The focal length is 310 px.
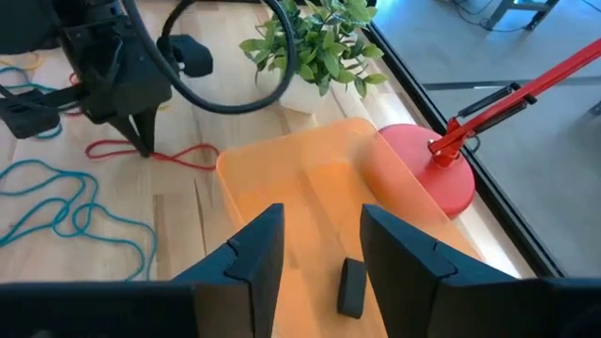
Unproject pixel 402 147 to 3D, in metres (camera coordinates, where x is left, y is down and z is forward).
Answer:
(-0.135, -0.025, 0.397)

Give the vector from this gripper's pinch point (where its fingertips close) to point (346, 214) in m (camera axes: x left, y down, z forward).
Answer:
(-0.044, 0.036, 0.245)

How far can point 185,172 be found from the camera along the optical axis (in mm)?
346

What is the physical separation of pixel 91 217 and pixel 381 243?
0.307m

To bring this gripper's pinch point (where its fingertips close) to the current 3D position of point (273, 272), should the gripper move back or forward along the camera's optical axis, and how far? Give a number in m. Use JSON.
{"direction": "back", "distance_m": 0.026}

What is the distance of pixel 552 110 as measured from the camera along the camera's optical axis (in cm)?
226.3

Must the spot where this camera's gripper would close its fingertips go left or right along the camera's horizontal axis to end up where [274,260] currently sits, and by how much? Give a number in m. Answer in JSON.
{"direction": "left", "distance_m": 0.017}

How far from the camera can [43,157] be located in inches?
12.63

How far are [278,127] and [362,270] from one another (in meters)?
0.215

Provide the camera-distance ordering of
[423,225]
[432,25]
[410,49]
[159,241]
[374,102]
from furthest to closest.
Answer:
[432,25]
[410,49]
[374,102]
[423,225]
[159,241]

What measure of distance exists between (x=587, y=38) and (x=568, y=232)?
274.9 cm

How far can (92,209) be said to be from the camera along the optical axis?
0.982 ft

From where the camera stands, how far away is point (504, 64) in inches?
101.38

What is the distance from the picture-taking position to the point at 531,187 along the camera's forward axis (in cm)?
173.6

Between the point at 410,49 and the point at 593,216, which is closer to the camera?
the point at 593,216

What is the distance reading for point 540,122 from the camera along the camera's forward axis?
214.1 cm

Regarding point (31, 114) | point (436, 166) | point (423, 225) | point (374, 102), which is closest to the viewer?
point (31, 114)

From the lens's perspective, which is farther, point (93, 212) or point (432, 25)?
point (432, 25)

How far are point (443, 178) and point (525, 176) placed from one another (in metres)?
1.808

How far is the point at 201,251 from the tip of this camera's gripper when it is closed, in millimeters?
225

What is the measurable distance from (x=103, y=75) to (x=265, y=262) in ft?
0.817

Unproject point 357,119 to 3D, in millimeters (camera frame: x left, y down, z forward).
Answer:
(-69, -55, 360)

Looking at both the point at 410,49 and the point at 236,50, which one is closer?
the point at 236,50

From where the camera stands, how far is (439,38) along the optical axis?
262.0 cm

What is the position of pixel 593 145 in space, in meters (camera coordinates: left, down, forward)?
(-2.035, -0.149, 2.090)

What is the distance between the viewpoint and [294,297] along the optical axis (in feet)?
0.948

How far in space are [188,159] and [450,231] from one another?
0.959 feet
